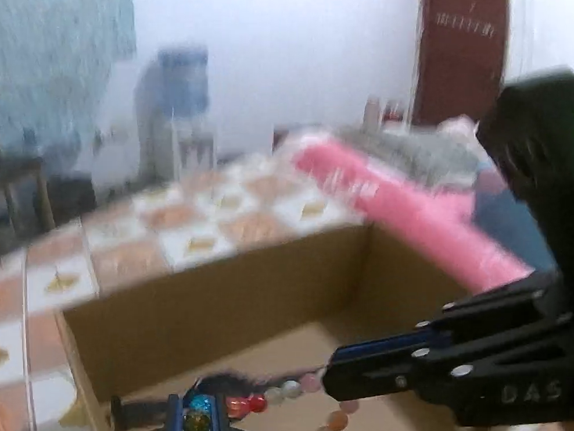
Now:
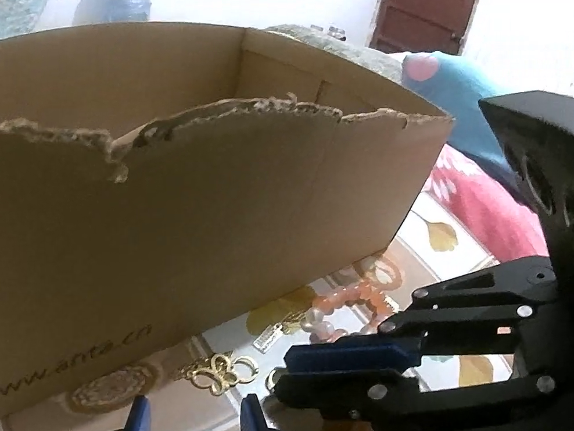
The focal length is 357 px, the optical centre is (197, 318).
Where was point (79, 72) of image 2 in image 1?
[238, 298]
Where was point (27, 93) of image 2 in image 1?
[192, 325]
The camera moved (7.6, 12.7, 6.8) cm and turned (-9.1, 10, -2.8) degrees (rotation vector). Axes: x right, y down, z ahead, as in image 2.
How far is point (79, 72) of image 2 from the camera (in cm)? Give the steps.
In image 1: (238, 298)
Lens distortion: too large to triangulate
Depth by eye ≈ 21.7 cm
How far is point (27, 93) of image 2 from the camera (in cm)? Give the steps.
In image 1: (192, 325)
Lens distortion: too large to triangulate
Depth by eye ≈ 20.5 cm
